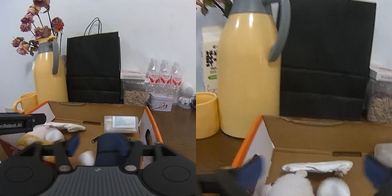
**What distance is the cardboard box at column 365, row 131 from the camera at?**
approx. 12.6 in

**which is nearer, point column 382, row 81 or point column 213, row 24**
point column 382, row 81

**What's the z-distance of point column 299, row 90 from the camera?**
approx. 19.6 in

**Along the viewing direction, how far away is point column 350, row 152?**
approx. 13.2 in

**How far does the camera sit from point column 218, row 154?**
approx. 12.5 in

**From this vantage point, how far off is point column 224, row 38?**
approx. 13.3 in

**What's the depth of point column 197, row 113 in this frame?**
approx. 13.6 in

